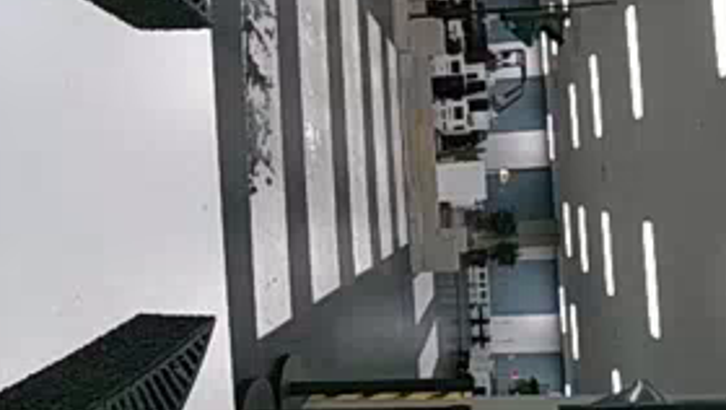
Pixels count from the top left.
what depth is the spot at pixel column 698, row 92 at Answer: 13.7 feet.
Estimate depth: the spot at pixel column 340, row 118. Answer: 12.9 feet.
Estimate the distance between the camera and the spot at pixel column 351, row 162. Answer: 13.7 feet.
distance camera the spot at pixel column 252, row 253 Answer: 8.1 feet.
